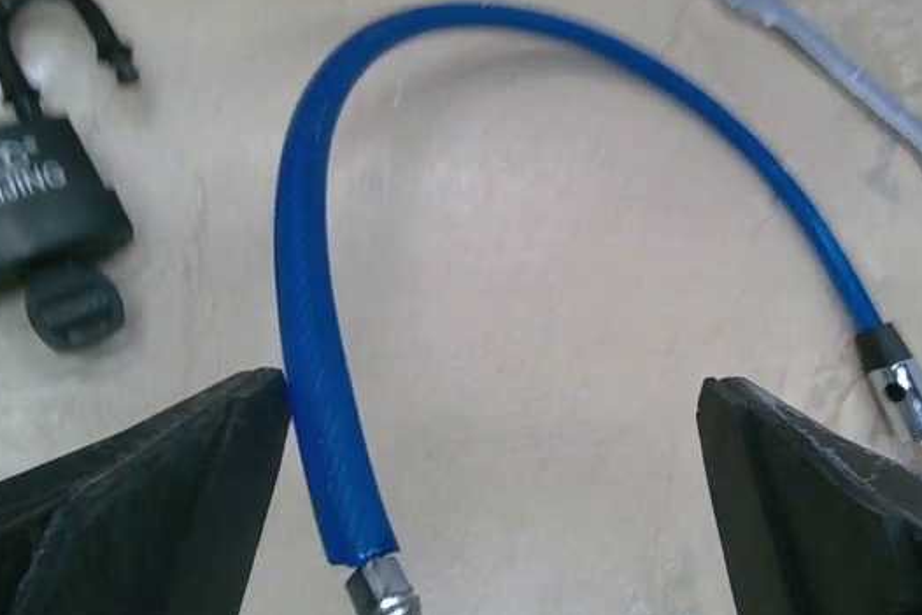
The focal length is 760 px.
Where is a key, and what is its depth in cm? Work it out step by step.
Position in the image: (72, 307)
Edge pixels: (62, 266), (86, 348)
Span in the image = sqrt((86 - 62)^2 + (348 - 266)^2) = 85 px
True span ≈ 2.8 cm
Depth = focal length * true span / span in the image = 760 * 2.8 / 85 = 25.0 cm
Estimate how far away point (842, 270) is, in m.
0.40
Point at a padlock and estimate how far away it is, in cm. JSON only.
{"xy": [14, 212], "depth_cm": 23.6}
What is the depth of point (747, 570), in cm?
11.8
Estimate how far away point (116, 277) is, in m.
0.27
